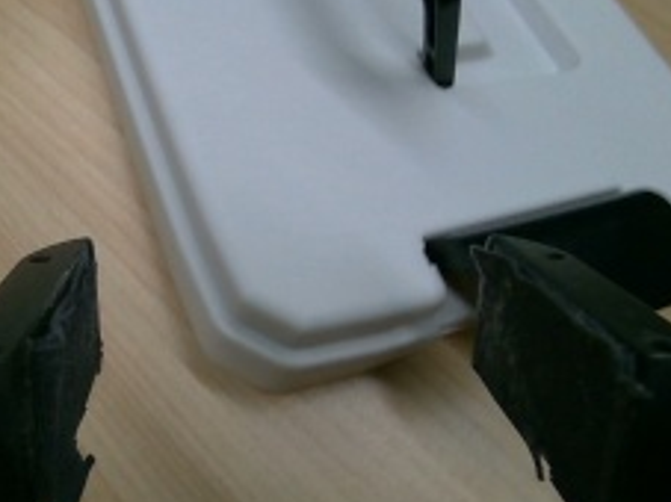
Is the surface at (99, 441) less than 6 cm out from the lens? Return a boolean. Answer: False
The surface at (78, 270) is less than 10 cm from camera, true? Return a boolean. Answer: True
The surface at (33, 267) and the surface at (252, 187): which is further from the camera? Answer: The surface at (252, 187)
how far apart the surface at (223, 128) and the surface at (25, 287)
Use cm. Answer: Approximately 9.7 cm
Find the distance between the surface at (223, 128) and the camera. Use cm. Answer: Approximately 16.7 cm
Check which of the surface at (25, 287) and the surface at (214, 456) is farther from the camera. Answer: The surface at (214, 456)
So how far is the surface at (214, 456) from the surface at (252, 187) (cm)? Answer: Approximately 6.7 cm
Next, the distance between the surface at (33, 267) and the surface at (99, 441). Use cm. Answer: Approximately 7.8 cm
